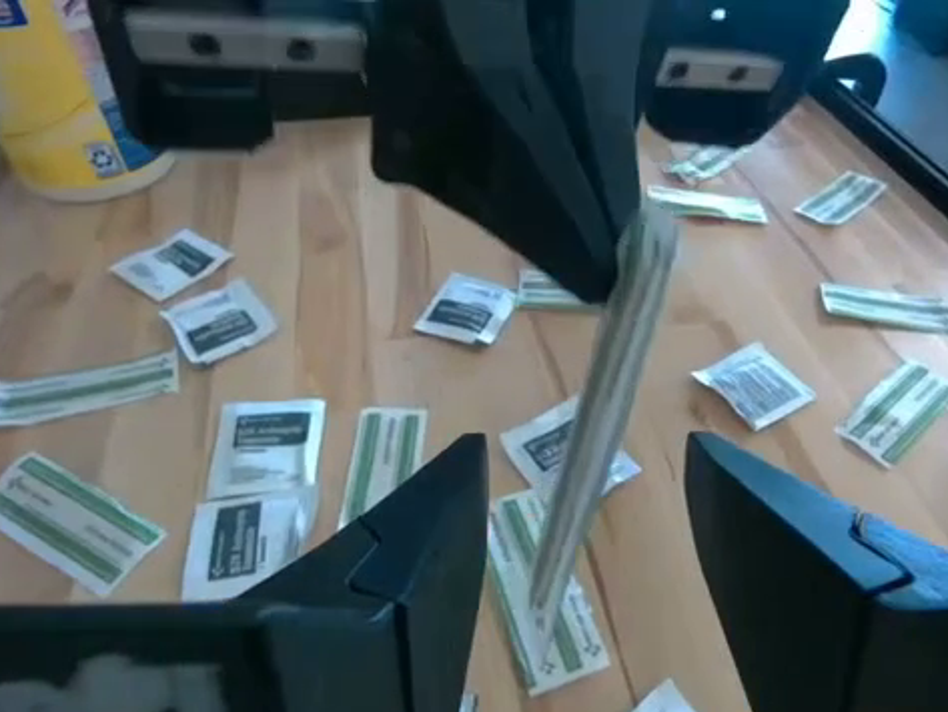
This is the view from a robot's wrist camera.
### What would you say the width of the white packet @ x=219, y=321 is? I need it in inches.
2in

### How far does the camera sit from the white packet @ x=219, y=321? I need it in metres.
0.39m

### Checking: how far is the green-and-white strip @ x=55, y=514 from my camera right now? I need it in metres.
0.30m

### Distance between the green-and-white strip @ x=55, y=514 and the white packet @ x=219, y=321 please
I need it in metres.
0.13m

